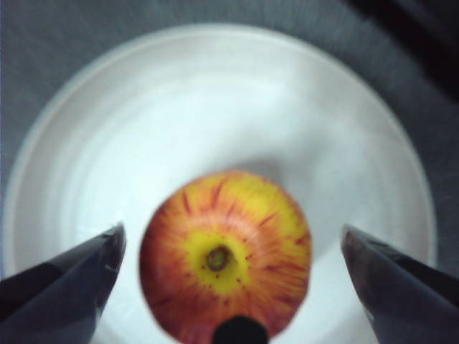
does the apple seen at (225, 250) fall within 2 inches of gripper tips Yes.
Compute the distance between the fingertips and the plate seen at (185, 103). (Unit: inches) 3.0 inches.
